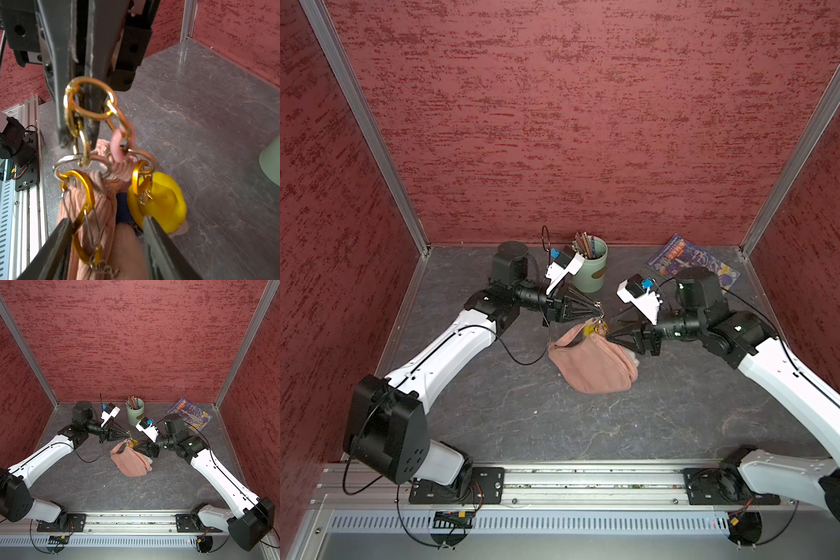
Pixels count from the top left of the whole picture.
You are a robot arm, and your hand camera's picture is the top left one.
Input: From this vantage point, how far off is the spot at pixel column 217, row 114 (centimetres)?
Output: About 49.9 centimetres from the camera.
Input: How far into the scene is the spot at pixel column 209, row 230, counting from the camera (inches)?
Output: That's 13.6 inches.
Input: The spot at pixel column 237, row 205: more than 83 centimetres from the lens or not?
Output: no
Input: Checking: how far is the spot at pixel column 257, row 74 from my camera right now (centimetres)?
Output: The depth is 60.1 centimetres.
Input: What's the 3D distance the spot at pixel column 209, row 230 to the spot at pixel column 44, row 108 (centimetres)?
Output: About 63.4 centimetres.
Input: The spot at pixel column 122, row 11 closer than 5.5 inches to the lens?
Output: yes
